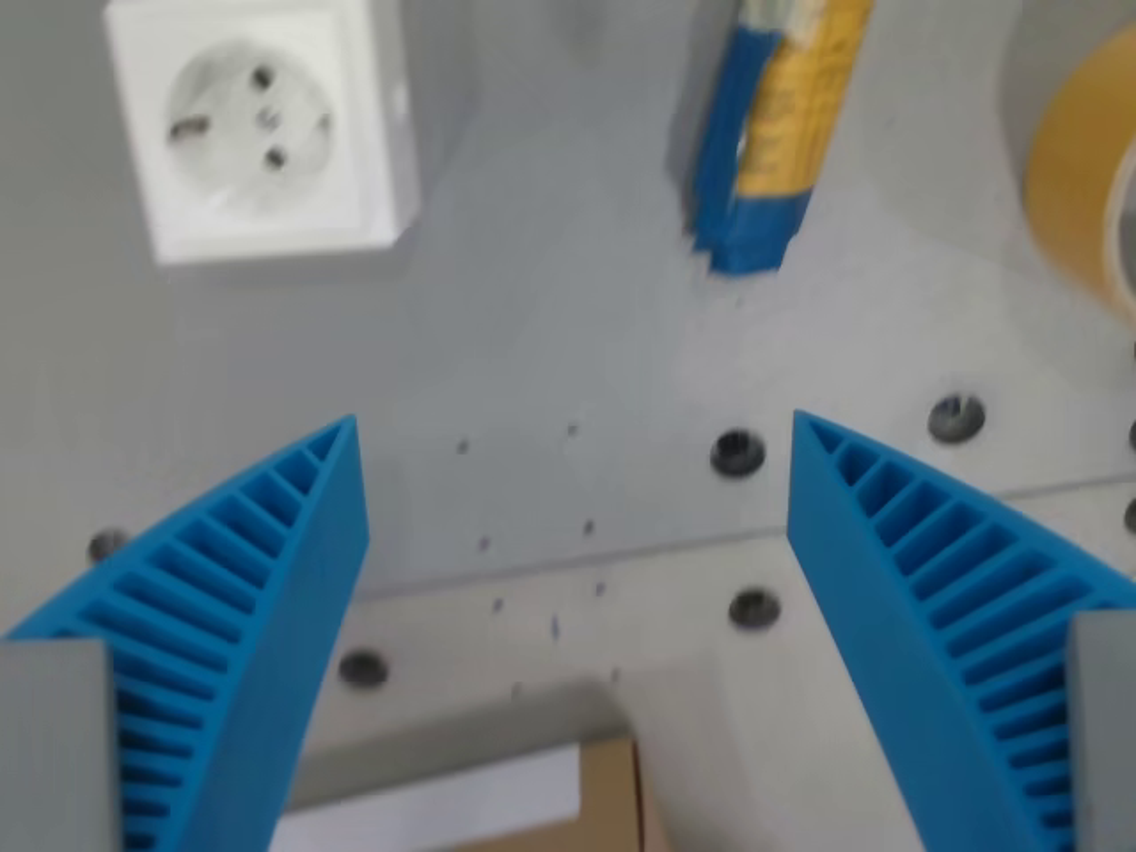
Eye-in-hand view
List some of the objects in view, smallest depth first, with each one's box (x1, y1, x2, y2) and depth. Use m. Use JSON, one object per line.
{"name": "blue and yellow box", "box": [694, 0, 872, 275], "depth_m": 0.275}
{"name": "white power socket", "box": [105, 0, 422, 263], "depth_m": 0.277}
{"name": "yellow tape roll", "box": [1024, 28, 1136, 323], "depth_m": 0.287}
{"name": "brown cardboard box", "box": [460, 738, 671, 852], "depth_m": 0.359}

